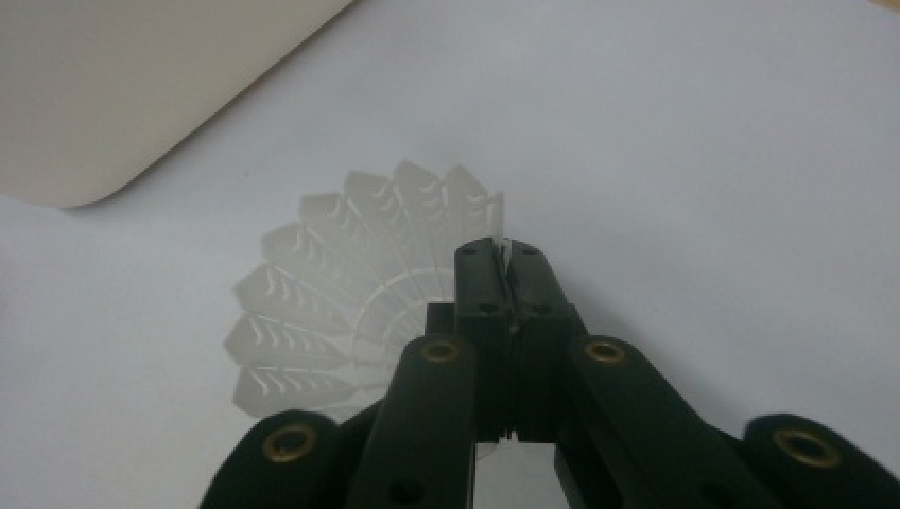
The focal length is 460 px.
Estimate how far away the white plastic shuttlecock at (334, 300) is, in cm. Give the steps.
Real span ≈ 11.3 cm
Edges: (250, 412), (430, 174)
Apparent span = √((430 − 250)² + (412 − 174)²) = 298 px
Depth = focal length × real span / apparent span = 460 × 11.3 / 298 = 17.4 cm
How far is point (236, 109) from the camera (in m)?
0.220
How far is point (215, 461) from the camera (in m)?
0.161
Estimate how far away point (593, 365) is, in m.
0.071
